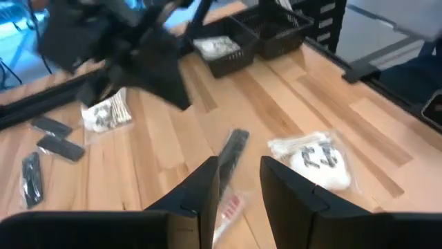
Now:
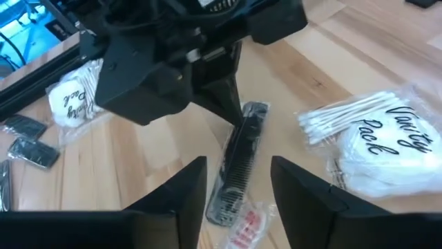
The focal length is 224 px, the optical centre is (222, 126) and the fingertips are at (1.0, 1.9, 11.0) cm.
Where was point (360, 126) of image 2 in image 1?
[302, 151]
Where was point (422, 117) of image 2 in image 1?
[336, 149]
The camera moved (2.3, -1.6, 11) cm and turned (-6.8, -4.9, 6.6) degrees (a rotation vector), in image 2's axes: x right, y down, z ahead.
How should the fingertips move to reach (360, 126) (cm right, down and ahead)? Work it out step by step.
Match in image 1: (302, 151)
Lens distortion: small
With the camera's turn undone = (302, 151) rotated by (6.8, 4.9, -6.6) degrees = (325, 114)
Shift in x = 325 - 360 = -35 px
Pixels from centre = 325 - 222 = 103 px
Depth = (focal length · move right - pixels from centre · move ahead) / shift = (224 · 2.3 - 103 · 11) / (-35) = (515.2 - 1133) / (-35) = -617.8 / (-35) = 17.7 cm
Right of the camera = (x - centre x) · depth / focal length = (360 - 222) · 17.7 / 224 = 10.9 cm
Down from the camera = (y - centre y) · depth / focal length = (126 - 126) · 17.7 / 224 = 0.0 cm
From the fingertips = (right, down, depth) - fingertips = (10.9, 0.0, 17.7) - (1.0, 1.9, 11.0) = (9.9, -1.9, 6.7) cm
Between the fingers? no
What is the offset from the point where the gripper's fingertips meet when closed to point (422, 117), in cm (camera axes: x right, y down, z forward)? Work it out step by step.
Match in image 1: (336, 149)
Lens distortion: small
With the camera's turn undone = (336, 149) rotated by (6.8, 4.9, -6.6) degrees = (361, 108)
Shift in x = 361 - 422 = -61 px
Pixels from centre = 361 - 222 = 139 px
Depth = (focal length · move right - pixels from centre · move ahead) / shift = (224 · 2.3 - 139 · 11) / (-61) = (515.2 - 1529) / (-61) = -1013.8 / (-61) = 16.6 cm
Right of the camera ≈ 15.0 cm
Down from the camera ≈ -0.7 cm
From the fingertips = (right, down, depth) - fingertips = (15.0, -0.7, 16.6) - (1.0, 1.9, 11.0) = (14.0, -2.6, 5.6) cm
Between the fingers? no
